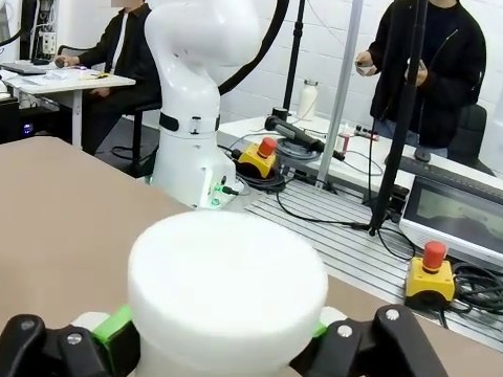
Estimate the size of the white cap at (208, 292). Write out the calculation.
Physical size ≈ 5.2 cm
Endpoints: (129, 292), (326, 292)
Size in pixels = 326 - 129 = 197 px
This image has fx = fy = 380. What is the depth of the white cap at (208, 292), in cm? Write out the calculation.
Distance from the camera = focal length * physical size / size in pixels = 380 * 5.2 / 197 = 10.0 cm
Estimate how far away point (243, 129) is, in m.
1.18
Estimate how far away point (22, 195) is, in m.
0.46
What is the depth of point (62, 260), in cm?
34.9
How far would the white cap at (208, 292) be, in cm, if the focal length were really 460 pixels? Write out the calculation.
Distance from the camera = focal length * physical size / size in pixels = 460 * 5.2 / 197 = 12.1 cm
